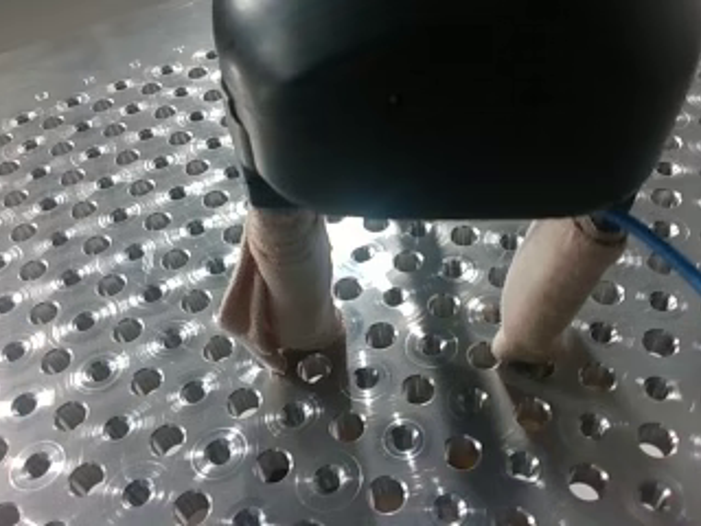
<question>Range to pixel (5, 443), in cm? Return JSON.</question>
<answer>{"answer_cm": 17.2}</answer>
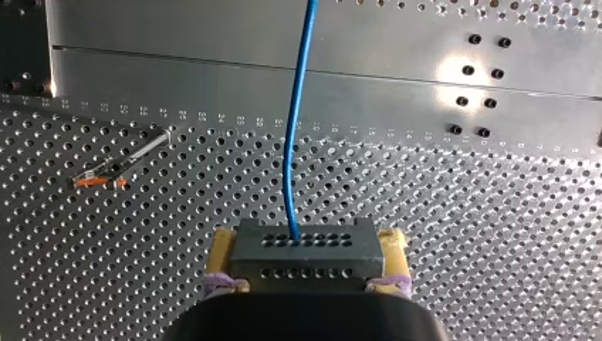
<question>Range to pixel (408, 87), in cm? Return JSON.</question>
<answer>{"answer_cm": 44.2}</answer>
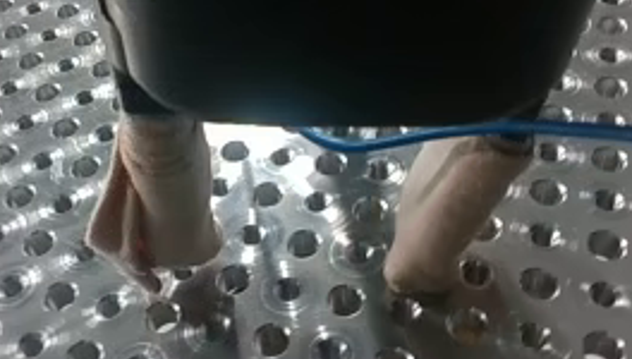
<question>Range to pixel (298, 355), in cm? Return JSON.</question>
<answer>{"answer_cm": 16.5}</answer>
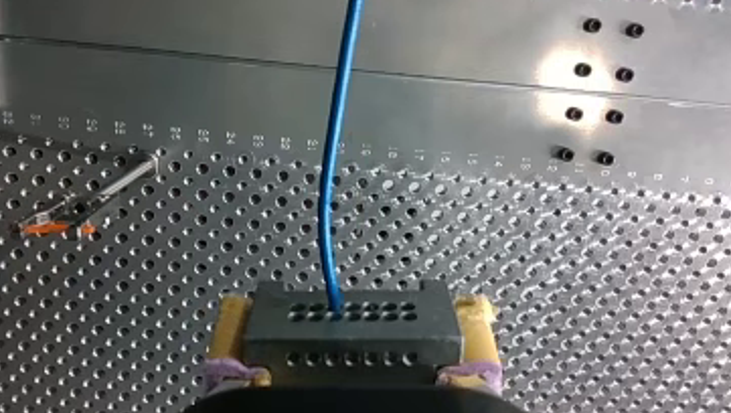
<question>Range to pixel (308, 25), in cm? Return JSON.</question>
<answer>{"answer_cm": 43.0}</answer>
